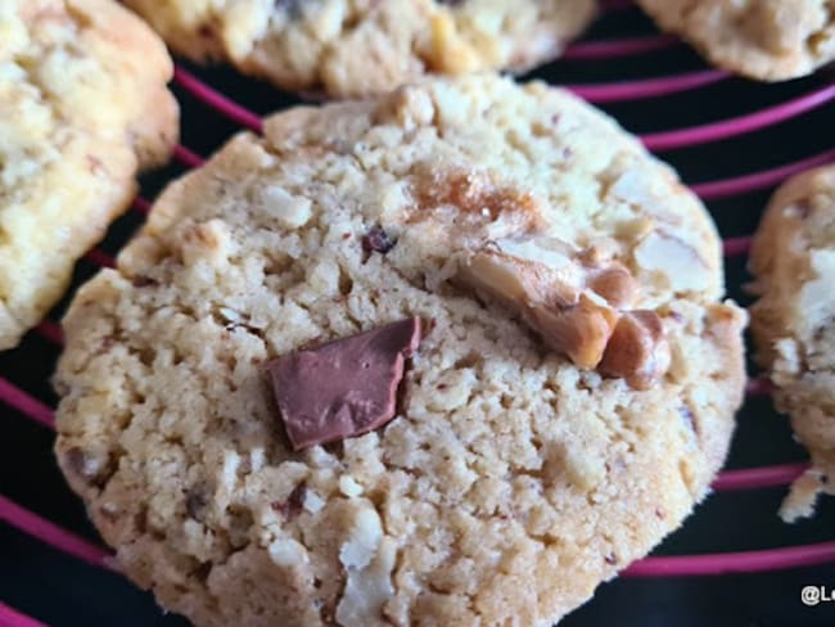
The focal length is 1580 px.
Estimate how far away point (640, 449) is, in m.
0.160
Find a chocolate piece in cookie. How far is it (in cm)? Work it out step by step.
Position in the image: (343, 383)
Edges: (284, 420), (419, 337)
Span in the image = √((419 - 284)² + (420 - 337)²) = 158 px
True span ≈ 1.6 cm
Distance from the camera = focal length · true span / span in the image = 1580 · 1.6 / 158 = 16.0 cm
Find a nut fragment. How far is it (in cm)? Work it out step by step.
Position in the image: (572, 303)
Edges: (479, 249), (667, 362)
Span in the image = √((667 - 479)² + (362 - 249)²) = 219 px
True span ≈ 2.2 cm
Distance from the camera = focal length · true span / span in the image = 1580 · 2.2 / 219 = 15.9 cm
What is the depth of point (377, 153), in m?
0.173
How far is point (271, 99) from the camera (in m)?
0.201
